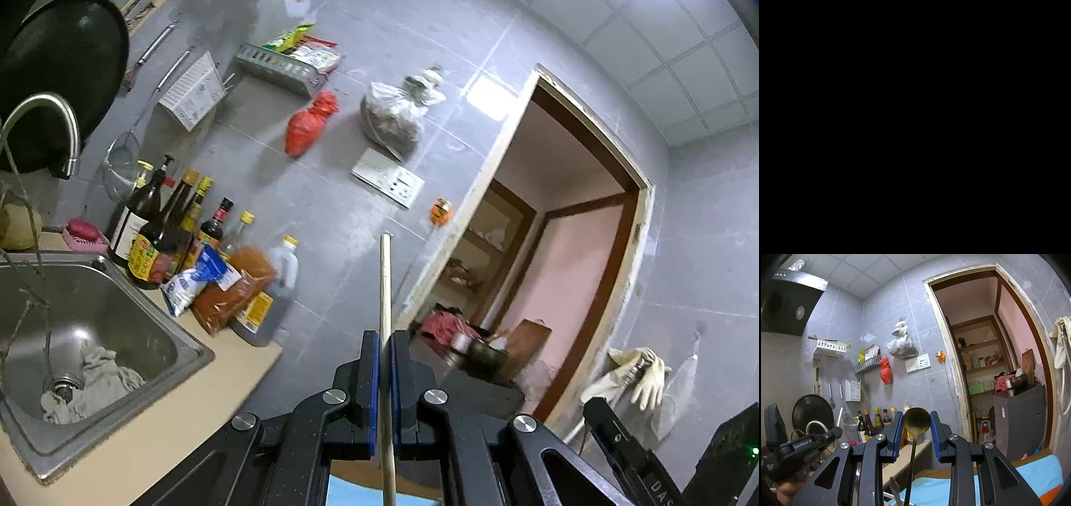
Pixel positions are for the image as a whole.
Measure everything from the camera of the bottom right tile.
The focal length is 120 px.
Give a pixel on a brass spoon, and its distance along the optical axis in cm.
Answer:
(916, 423), 11.2 cm

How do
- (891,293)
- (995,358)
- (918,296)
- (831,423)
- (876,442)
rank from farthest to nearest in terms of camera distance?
(995,358) → (891,293) → (918,296) → (831,423) → (876,442)

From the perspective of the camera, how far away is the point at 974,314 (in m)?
1.649

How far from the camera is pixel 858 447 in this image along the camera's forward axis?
69 mm

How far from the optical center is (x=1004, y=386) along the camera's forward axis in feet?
4.017

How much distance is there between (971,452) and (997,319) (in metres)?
2.207

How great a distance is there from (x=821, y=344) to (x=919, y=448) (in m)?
0.897

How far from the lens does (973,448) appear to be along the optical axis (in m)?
0.066

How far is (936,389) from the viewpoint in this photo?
28.21 inches

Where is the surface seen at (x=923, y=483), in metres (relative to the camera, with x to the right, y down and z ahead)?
(0.027, 0.319, 0.278)

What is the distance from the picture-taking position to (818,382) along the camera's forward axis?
0.608m

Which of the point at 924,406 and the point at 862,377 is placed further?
the point at 862,377

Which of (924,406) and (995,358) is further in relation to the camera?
(995,358)

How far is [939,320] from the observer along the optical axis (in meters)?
0.715

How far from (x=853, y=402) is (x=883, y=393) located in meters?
0.263

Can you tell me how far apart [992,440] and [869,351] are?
1.823 meters

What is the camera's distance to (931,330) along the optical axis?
735 millimetres

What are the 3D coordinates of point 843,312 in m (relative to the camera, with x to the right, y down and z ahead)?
(-0.710, -0.712, 0.871)
